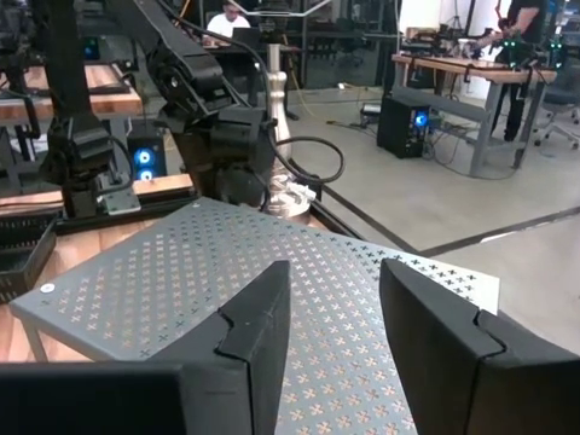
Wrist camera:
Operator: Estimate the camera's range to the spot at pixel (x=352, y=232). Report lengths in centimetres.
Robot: 63.4 cm.
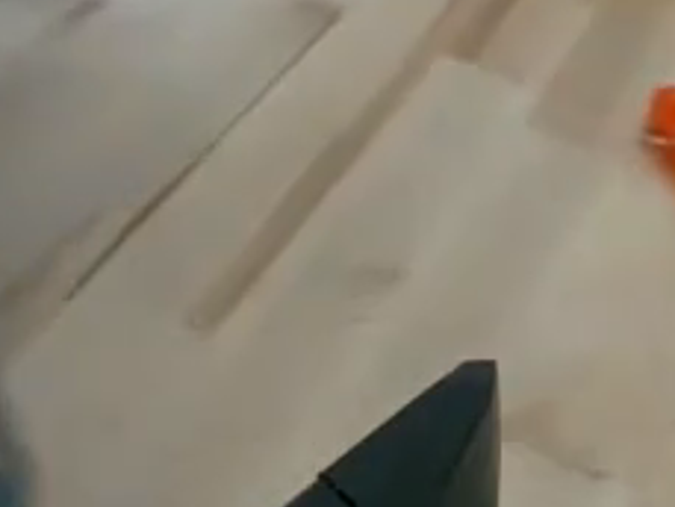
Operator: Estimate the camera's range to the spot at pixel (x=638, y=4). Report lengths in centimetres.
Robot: 40.0 cm.
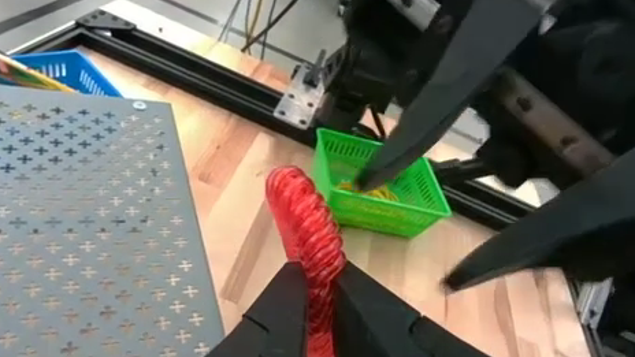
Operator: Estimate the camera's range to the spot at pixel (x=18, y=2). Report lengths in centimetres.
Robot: 226.8 cm.
